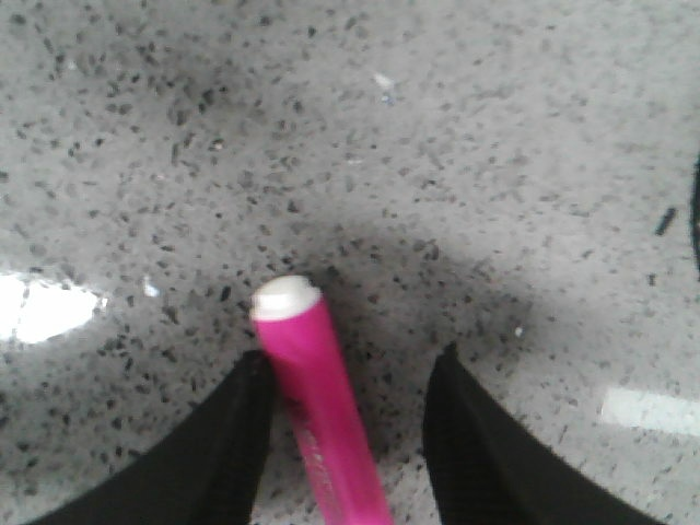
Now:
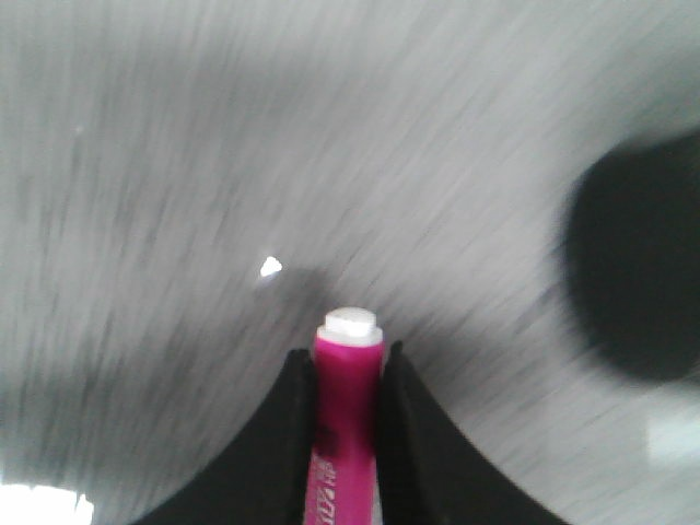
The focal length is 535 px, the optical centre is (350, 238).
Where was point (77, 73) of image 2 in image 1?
out of view
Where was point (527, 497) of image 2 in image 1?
on the gripper
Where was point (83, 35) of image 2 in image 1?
out of view
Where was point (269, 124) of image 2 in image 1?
out of view
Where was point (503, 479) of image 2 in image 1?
on the gripper
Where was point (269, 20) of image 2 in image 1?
out of view
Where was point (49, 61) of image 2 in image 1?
out of view
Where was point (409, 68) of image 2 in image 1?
out of view
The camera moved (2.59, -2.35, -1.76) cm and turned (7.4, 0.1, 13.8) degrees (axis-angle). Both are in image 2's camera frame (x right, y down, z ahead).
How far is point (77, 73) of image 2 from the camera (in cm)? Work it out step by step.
In image 1: out of view, so can't triangulate
Estimated depth ≈ 14.1 cm
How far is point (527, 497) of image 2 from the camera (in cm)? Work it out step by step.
In image 1: it moves with the camera, so can't triangulate
Estimated depth ≈ 6.8 cm
